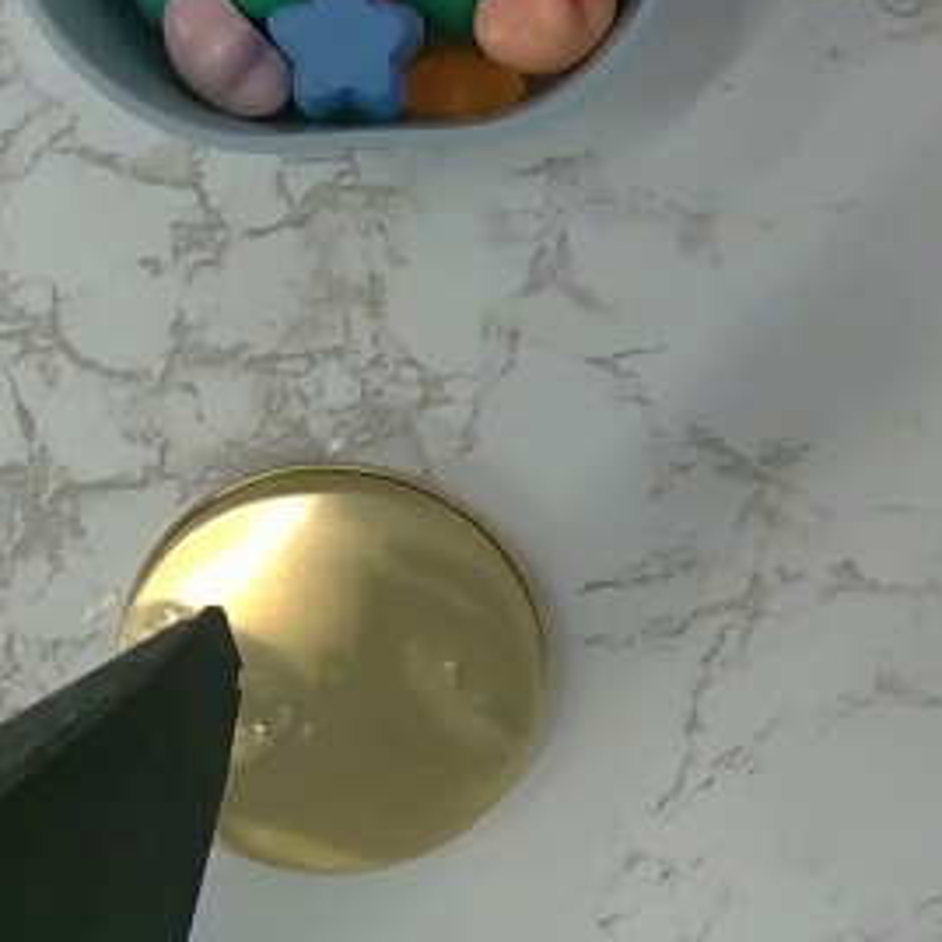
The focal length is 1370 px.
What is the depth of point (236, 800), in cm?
27.3
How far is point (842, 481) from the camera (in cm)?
27.8
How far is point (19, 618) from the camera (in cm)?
26.9
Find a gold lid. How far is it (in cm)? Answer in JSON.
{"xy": [386, 625], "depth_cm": 26.6}
